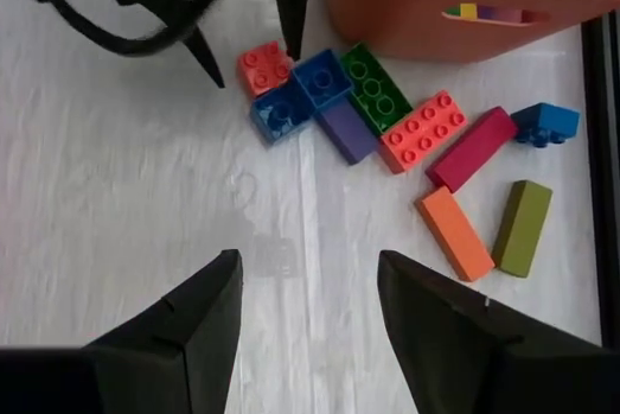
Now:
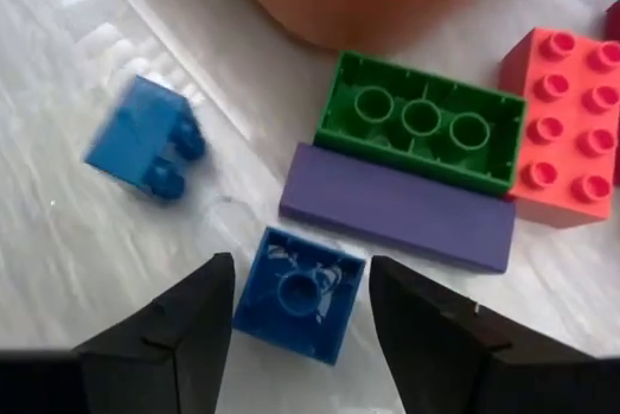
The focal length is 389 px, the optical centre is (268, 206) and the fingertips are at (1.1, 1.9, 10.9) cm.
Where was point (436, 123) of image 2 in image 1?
[375, 94]
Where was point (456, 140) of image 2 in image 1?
[378, 106]
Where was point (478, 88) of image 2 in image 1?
[402, 94]
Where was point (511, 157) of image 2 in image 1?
[391, 125]
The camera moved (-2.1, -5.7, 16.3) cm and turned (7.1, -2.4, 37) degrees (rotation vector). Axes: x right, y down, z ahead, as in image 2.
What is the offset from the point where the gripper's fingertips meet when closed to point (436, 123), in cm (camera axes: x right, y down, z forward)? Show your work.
In image 1: (375, 94)
Lens distortion: small
Without the rotation = (375, 94) rotated by (-7.1, 2.4, -37) degrees = (315, 96)
Shift in x = 315 − 436 = -121 px
Pixels from centre = 315 − 268 = 47 px
Depth = (focal length × move right − pixels from centre × move ahead) / shift = (389 × (-2.1) − 47 × 16.3) / (-121) = (-816.9 − 766.1) / (-121) = -1583 / (-121) = 13.1 cm
Right of the camera = (x − centre x) × depth / focal length = (436 − 268) × 13.1 / 389 = 5.7 cm
Down from the camera = (y − centre y) × depth / focal length = (123 − 206) × 13.1 / 389 = -2.8 cm
Offset = (right, down, depth) − fingertips = (5.7, -2.8, 13.1) − (1.1, 1.9, 10.9) = (4.6, -4.7, 2.2) cm
Is that point where the fingertips would close? no
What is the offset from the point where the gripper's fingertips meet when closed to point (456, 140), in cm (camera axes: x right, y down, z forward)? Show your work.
In image 1: (378, 106)
Lens distortion: small
Without the rotation = (378, 106) rotated by (-7.1, 2.4, -37) degrees = (325, 103)
Shift in x = 325 − 456 = -131 px
Pixels from centre = 325 − 268 = 57 px
Depth = (focal length × move right − pixels from centre × move ahead) / shift = (389 × (-2.1) − 57 × 16.3) / (-131) = (-816.9 − 929.1) / (-131) = -1746 / (-131) = 13.3 cm
Right of the camera = (x − centre x) × depth / focal length = (456 − 268) × 13.3 / 389 = 6.4 cm
Down from the camera = (y − centre y) × depth / focal length = (140 − 206) × 13.3 / 389 = -2.3 cm
Offset = (right, down, depth) − fingertips = (6.4, -2.3, 13.3) − (1.1, 1.9, 10.9) = (5.3, -4.2, 2.4) cm
Is that point where the fingertips would close? no
